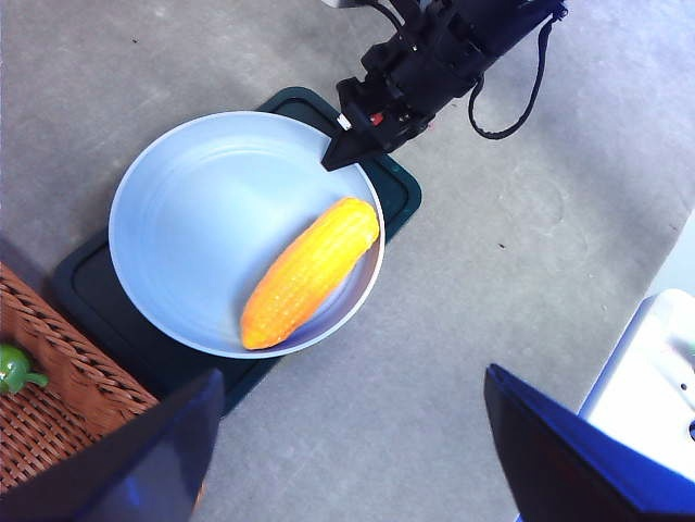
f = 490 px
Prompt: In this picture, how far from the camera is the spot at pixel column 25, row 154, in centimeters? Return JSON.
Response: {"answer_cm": 39}

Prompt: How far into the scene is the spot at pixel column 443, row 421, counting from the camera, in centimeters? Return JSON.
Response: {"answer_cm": 38}

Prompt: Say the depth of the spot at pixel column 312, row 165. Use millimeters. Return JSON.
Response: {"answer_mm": 411}

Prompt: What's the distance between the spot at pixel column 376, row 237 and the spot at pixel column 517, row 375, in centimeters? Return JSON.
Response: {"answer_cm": 16}

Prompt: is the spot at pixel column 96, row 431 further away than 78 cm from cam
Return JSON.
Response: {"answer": false}

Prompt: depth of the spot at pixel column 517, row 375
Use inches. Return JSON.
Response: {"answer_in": 16}

